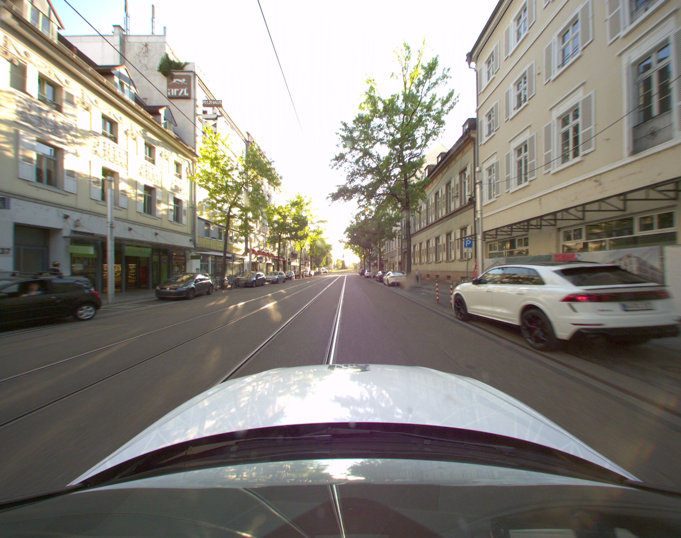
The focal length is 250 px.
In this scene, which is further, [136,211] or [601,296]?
[136,211]

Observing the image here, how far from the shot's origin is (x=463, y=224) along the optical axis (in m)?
19.9

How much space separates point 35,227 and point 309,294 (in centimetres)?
1322

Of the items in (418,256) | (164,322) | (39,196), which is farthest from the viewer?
(418,256)

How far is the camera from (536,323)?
502cm

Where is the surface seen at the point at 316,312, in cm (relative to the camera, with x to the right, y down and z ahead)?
(-100, 157, 896)

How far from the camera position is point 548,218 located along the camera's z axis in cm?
972

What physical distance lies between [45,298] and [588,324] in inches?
525

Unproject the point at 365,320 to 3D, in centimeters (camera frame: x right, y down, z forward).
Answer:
(59, 155, 757)

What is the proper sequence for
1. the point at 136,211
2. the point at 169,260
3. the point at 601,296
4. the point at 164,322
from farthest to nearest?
1. the point at 169,260
2. the point at 136,211
3. the point at 164,322
4. the point at 601,296

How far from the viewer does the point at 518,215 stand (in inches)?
531

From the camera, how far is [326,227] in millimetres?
58443

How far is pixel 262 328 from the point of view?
6642 millimetres

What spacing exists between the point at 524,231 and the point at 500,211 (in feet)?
8.12

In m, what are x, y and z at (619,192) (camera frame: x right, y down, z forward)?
(7.52, -2.02, 6.99)

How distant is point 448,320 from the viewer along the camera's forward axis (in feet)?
25.7

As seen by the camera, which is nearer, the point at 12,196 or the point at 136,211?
the point at 12,196

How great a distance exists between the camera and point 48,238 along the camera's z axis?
40.6ft

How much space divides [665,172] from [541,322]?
6.93m

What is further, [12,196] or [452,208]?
[452,208]

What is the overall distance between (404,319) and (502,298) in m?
2.74

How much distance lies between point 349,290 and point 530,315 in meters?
13.6

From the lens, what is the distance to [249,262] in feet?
119
